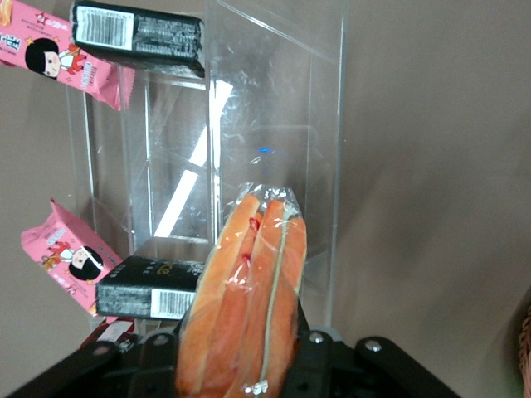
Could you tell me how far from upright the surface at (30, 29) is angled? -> 88 degrees
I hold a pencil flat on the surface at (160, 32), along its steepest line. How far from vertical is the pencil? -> 87 degrees
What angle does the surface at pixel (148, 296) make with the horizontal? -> 5 degrees
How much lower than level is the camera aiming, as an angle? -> 80 degrees
